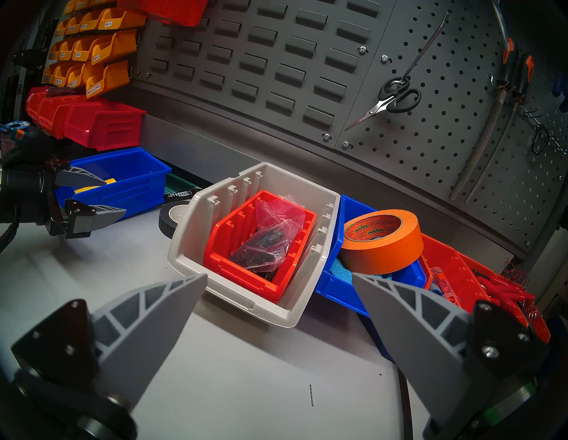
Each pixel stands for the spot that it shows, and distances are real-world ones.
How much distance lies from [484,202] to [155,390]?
539mm

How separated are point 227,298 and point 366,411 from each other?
21.5 cm

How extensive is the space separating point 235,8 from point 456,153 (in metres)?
0.468

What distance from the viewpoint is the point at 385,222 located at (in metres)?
0.303

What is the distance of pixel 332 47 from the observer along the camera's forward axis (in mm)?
318

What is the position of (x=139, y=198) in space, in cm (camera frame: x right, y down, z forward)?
(-24.9, -3.4, 36.1)

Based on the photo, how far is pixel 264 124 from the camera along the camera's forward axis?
1.309ft

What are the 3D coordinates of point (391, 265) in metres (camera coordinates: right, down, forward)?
(0.127, 0.054, 0.238)

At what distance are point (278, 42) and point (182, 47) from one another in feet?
0.668

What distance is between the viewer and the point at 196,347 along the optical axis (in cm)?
22.5

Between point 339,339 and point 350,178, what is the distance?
273mm

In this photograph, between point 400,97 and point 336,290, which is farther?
point 400,97

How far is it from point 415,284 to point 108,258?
1.285 feet

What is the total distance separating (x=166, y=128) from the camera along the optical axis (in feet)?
1.368

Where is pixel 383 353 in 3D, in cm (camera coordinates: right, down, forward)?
(15.7, 20.4, 29.7)

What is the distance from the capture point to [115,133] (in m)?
0.380

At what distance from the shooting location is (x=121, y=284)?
0.831ft

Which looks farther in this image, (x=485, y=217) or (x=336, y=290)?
(x=485, y=217)

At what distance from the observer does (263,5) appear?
31.7 centimetres

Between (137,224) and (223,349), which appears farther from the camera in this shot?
(137,224)

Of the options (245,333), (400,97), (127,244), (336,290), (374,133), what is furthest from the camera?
(374,133)

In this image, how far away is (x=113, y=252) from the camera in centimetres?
29.0

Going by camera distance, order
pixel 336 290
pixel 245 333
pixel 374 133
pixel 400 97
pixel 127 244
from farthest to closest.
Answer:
pixel 374 133 → pixel 127 244 → pixel 400 97 → pixel 245 333 → pixel 336 290
